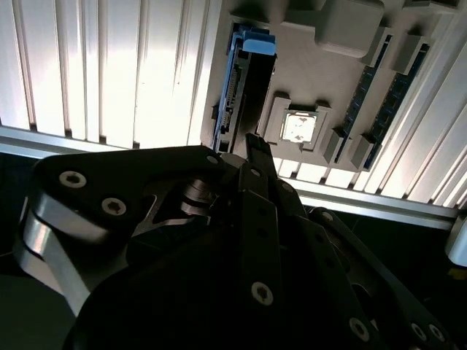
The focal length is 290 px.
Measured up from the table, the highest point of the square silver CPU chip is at 0.8 in.
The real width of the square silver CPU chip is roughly 1.4 in.
